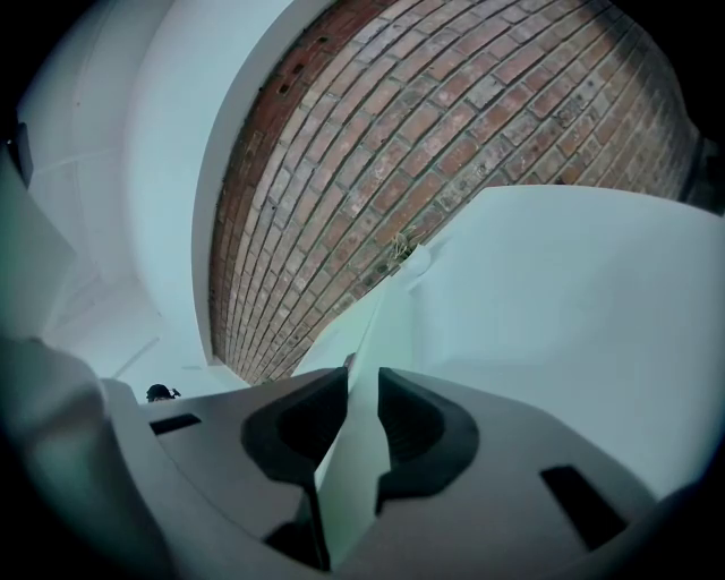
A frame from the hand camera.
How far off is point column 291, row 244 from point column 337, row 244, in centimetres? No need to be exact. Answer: Measured point to point, point column 337, row 244 and point column 291, row 244 are 17cm apart.
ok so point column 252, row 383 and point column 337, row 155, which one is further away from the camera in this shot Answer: When point column 252, row 383 and point column 337, row 155 are compared by camera distance, the farther is point column 252, row 383.
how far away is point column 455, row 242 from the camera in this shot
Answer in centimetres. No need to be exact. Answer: The camera is separated from point column 455, row 242 by 27cm.
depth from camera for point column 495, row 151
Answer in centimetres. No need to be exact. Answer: The camera is separated from point column 495, row 151 by 27cm.
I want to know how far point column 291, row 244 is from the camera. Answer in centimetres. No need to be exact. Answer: The z-distance from the camera to point column 291, row 244 is 54cm.
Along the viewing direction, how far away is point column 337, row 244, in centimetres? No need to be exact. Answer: In this image, the depth of point column 337, row 244 is roughly 50cm.
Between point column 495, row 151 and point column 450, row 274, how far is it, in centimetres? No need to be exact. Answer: The segment joining point column 450, row 274 and point column 495, row 151 has a length of 36cm.
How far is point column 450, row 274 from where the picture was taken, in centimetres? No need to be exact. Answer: The camera sees point column 450, row 274 at a depth of 21cm.
